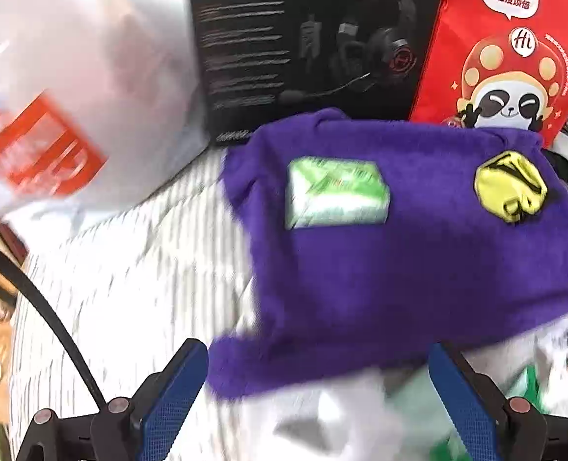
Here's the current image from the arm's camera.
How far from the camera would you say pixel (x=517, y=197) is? approximately 21.4 cm
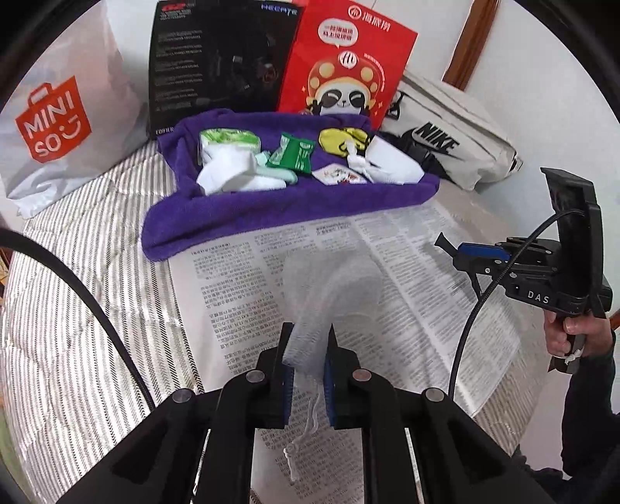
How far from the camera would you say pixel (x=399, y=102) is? approximately 37.7 cm
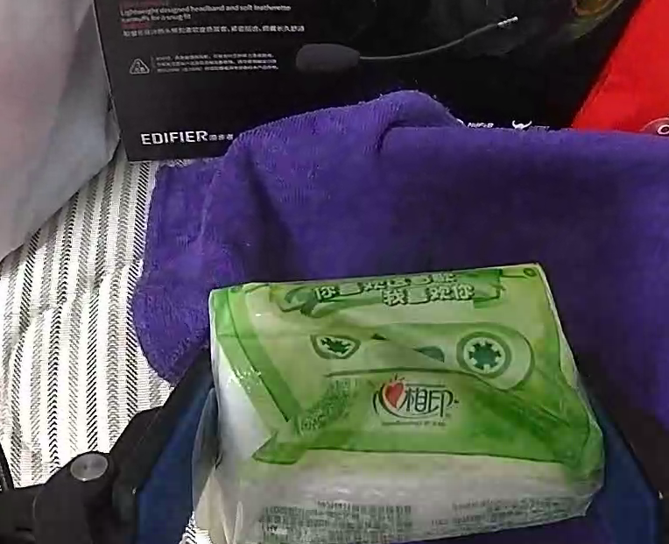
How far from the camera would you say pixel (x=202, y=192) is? approximately 21.6 cm
